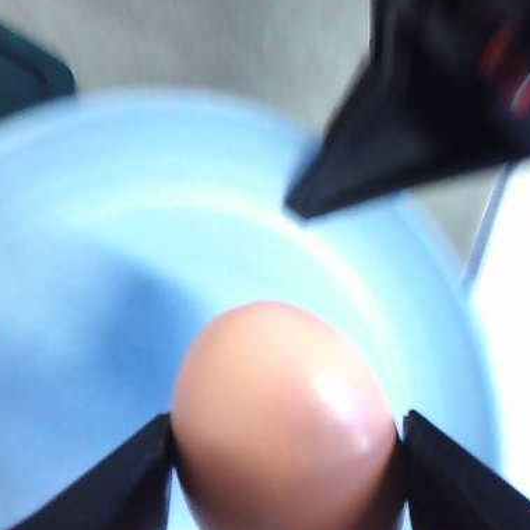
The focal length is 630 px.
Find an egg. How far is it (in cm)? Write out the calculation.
Location: (284, 423)
Edges: (178, 470), (398, 440)
Span in the image = sqrt((398 - 178)^2 + (470 - 440)^2) = 222 px
Real span ≈ 4.2 cm
Depth = focal length * real span / span in the image = 630 * 4.2 / 222 = 11.9 cm
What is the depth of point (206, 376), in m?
0.12
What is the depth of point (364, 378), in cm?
12.5
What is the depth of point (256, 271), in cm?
23.9
